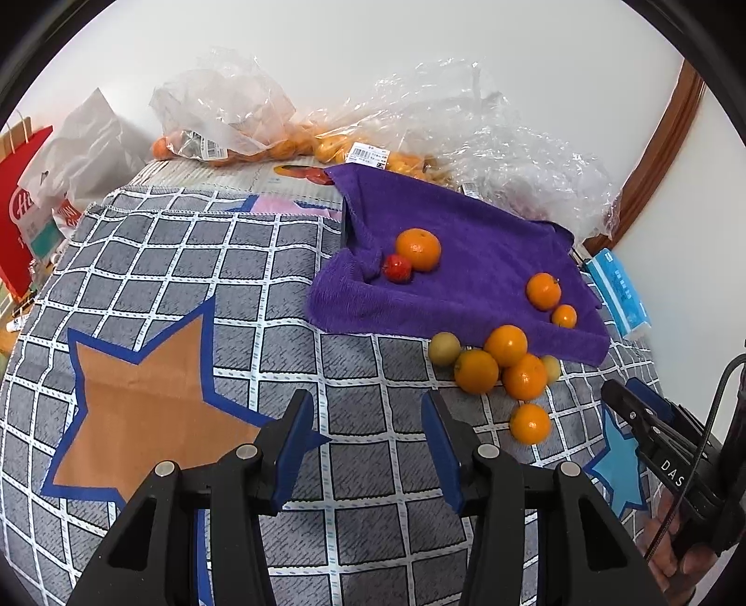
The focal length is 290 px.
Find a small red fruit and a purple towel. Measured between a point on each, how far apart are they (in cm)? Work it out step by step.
Small red fruit: at (397, 268), depth ≈ 22.8 cm
Purple towel: at (475, 293), depth ≈ 26.7 cm
Offset in the image plane ≈ 8.3 cm
Depth offset = 26.7 − 22.8 = 3.9 cm
Straight-line distance = √(offset in the image plane² + depth offset²) = √(8.3² + 3.9²) = 9.2 cm
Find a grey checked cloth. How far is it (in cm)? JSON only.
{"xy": [366, 529], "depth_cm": 12.4}
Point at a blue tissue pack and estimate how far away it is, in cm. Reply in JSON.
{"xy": [610, 276], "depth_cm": 35.6}
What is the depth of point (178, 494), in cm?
5.5
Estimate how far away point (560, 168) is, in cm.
28.2
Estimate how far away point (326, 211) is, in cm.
27.9
